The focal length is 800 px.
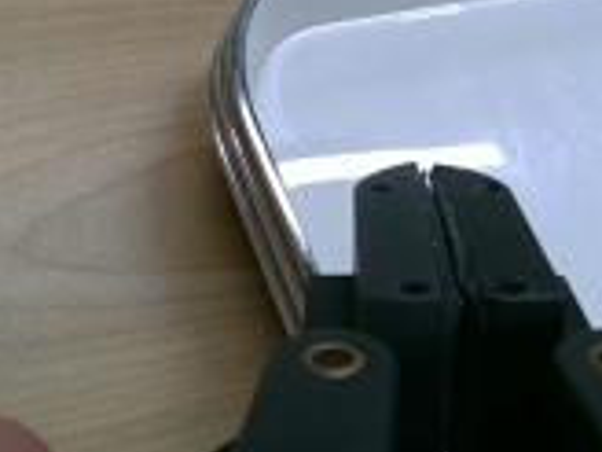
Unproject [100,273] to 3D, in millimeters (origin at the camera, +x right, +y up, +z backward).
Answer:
(-33, -8, -134)

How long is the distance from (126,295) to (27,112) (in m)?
0.036

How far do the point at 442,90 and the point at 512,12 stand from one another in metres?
0.030

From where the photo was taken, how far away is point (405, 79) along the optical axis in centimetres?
16.4

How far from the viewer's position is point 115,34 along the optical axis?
14.9 cm

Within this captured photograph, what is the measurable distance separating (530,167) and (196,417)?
89 mm

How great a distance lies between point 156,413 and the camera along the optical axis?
0.429 feet

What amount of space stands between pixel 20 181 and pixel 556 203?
0.355ft

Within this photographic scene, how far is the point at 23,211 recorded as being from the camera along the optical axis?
13.3 centimetres

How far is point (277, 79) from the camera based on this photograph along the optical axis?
15.3cm

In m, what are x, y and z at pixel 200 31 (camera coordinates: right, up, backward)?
(-0.020, 0.038, -0.157)

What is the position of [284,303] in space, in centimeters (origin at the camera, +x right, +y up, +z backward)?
(-0.2, -1.1, -11.8)

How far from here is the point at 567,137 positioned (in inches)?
6.95

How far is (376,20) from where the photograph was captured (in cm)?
16.5

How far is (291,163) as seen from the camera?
0.494 ft

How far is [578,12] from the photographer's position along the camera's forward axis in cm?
18.7

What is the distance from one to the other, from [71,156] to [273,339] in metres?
0.047
